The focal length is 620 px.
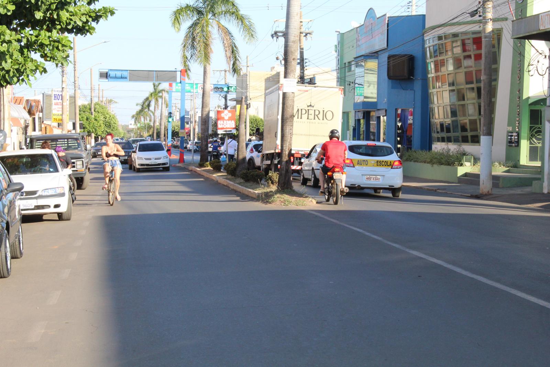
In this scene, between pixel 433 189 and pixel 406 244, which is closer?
pixel 406 244

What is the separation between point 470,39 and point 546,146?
10938 millimetres

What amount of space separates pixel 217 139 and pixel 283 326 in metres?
48.7

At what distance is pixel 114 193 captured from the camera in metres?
16.3

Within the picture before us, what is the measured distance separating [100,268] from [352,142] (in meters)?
11.5

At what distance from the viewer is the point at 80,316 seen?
6.03 metres

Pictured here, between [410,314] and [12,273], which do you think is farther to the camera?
[12,273]

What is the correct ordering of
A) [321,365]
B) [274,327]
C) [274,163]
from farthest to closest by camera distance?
1. [274,163]
2. [274,327]
3. [321,365]

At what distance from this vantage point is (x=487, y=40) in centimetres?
1914

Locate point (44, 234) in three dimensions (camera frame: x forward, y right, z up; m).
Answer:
(11.65, -4.35, -0.96)

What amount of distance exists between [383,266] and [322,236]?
253 centimetres

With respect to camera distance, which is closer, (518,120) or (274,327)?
(274,327)

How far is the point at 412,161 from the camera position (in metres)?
30.7

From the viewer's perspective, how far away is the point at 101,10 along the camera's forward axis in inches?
518

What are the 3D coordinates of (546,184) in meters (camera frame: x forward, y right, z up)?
(19.12, 8.41, -0.03)

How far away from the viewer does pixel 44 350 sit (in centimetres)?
504

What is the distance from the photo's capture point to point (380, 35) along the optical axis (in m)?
39.8

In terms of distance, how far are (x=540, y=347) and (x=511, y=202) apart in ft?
45.9

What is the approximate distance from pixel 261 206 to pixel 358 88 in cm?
2911

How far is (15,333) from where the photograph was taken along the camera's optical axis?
550 cm

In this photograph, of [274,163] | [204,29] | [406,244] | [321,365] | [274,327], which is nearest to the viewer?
[321,365]

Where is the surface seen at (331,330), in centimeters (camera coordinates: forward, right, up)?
(543, 50, -129)

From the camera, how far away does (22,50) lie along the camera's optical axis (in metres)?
12.7
